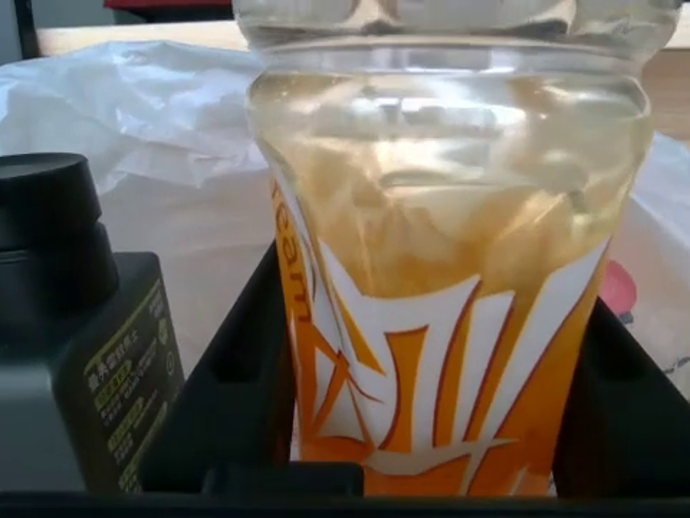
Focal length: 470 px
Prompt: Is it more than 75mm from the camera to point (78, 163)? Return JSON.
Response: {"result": true}

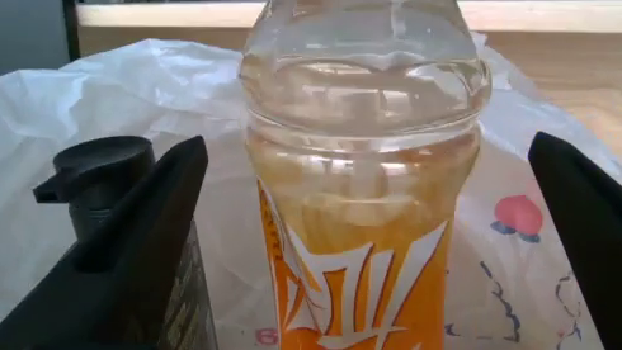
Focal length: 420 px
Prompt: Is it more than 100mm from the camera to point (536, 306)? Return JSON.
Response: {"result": true}

